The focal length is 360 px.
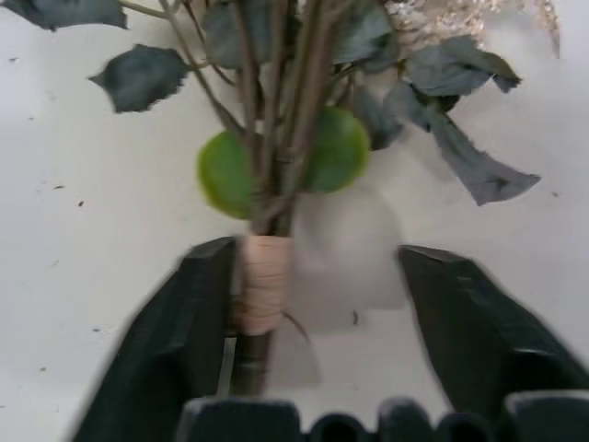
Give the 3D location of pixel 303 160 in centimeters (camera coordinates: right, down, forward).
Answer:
(0.3, -1.5, 9.4)

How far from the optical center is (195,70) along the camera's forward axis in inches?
4.37

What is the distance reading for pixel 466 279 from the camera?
75mm

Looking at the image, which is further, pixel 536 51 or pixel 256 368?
pixel 536 51

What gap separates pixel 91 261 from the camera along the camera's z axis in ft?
0.359

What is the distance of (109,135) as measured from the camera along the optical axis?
11.3 cm

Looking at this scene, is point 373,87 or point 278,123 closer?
point 278,123

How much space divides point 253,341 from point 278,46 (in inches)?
3.01

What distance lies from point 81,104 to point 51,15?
2.8 centimetres

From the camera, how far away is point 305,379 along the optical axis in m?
0.105

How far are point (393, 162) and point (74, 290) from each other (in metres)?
0.106

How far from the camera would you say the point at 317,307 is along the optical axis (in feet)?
0.358

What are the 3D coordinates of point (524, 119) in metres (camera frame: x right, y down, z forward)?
(0.078, -0.034, 0.121)

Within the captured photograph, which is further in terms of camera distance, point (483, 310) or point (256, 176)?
point (256, 176)

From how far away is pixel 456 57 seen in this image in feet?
0.337

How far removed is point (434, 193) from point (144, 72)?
96 millimetres

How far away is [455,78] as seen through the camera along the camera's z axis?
0.338ft

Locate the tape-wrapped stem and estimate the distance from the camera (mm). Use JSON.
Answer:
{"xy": [261, 285], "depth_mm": 96}
